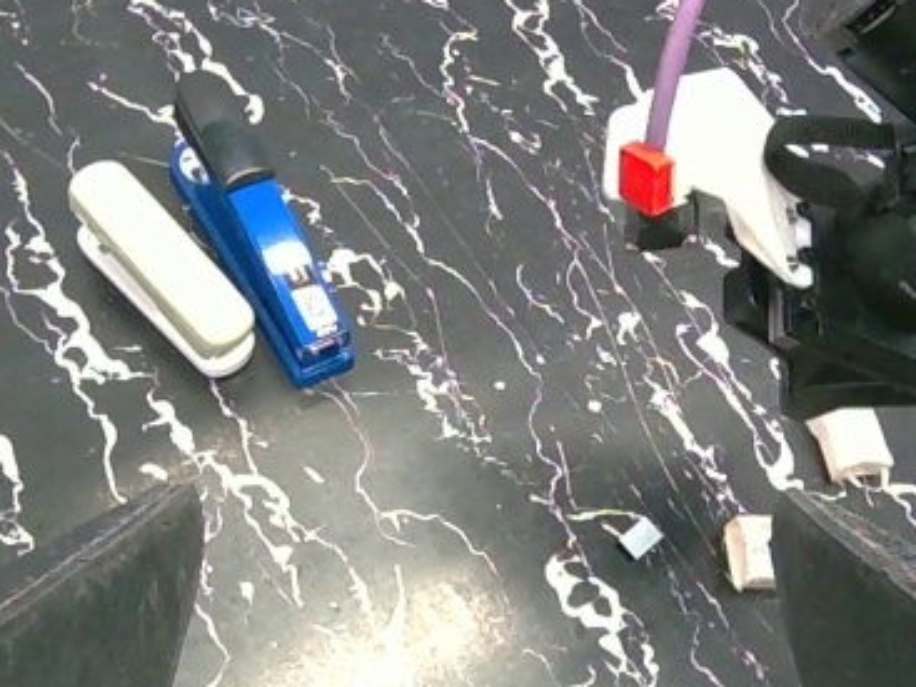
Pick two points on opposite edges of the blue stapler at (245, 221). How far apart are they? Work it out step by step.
Actual size ≈ 15.5 cm
Endpoints: (178, 84), (322, 378)
Apparent size = √((322 - 178)² + (378 - 84)²) = 327 px
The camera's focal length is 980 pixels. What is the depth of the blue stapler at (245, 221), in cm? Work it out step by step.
Depth = focal length × actual size / apparent size = 980 × 15.5 / 327 = 46.5 cm
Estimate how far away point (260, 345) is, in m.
0.469
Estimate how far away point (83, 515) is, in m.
0.416
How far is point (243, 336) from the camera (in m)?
0.436
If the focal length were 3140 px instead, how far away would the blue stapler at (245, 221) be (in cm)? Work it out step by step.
Depth = focal length × actual size / apparent size = 3140 × 15.5 / 327 = 148.8 cm
